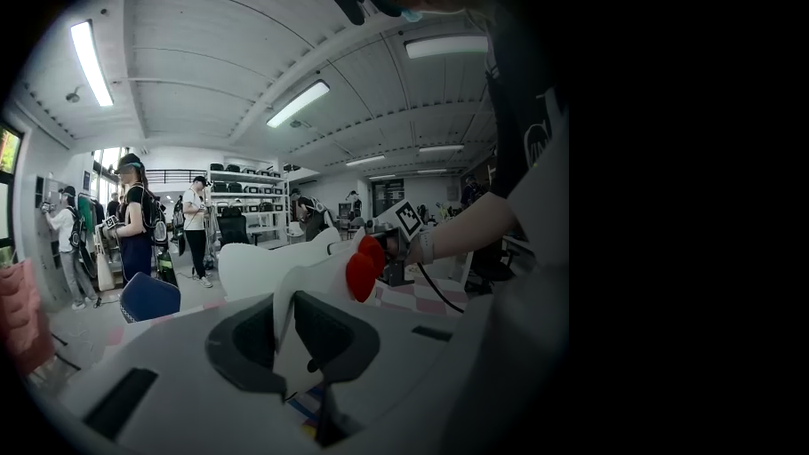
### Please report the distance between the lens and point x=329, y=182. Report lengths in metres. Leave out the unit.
5.66

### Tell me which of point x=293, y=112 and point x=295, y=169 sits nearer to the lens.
point x=293, y=112

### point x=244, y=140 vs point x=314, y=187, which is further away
point x=314, y=187

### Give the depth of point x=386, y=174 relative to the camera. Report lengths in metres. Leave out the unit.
5.16

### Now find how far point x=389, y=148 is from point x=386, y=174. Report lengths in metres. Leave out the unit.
2.32

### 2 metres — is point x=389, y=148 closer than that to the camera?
No.

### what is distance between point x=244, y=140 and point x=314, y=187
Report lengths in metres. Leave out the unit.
3.71

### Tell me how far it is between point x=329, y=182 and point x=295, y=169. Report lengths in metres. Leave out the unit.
1.60

